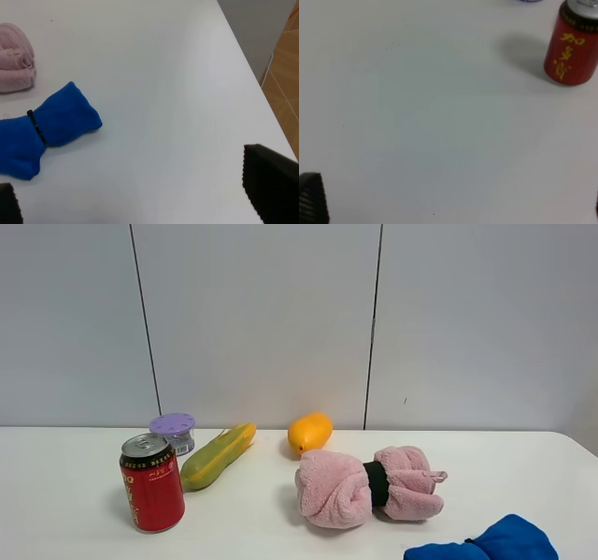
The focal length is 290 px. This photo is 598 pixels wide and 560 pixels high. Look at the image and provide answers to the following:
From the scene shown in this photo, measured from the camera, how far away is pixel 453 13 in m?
0.447

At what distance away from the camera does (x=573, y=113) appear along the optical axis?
1.123 ft

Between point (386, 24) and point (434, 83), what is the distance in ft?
0.465

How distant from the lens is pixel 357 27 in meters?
0.422

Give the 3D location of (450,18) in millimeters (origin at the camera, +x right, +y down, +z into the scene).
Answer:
(2, -147, 440)

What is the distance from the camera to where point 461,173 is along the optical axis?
0.297 m

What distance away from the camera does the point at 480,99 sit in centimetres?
35.1

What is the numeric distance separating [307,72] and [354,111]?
9.5 centimetres

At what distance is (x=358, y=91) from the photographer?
1.162 ft

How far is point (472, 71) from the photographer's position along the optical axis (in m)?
0.377

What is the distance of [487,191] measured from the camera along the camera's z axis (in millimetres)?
288

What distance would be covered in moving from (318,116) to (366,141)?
7.0 centimetres

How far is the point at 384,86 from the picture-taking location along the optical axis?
359mm

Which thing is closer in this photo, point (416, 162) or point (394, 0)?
point (416, 162)

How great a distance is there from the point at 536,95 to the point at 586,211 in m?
0.137

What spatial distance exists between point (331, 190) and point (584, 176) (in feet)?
0.823

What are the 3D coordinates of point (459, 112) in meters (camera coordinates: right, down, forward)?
(0.013, 0.001, 0.338)

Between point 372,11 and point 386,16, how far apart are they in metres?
0.027

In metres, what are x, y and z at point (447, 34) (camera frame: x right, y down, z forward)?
(-0.001, -0.114, 0.417)

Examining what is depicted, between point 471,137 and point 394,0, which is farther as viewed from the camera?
point 394,0
